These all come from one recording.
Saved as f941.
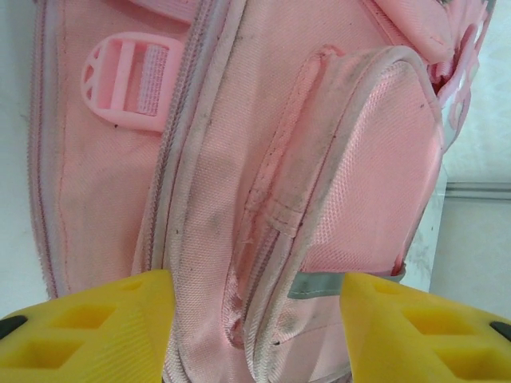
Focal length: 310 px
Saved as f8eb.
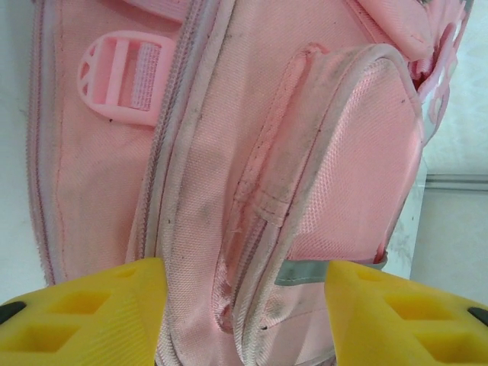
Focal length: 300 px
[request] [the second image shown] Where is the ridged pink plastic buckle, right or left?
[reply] left
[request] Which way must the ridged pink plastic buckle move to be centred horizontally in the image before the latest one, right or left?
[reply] right
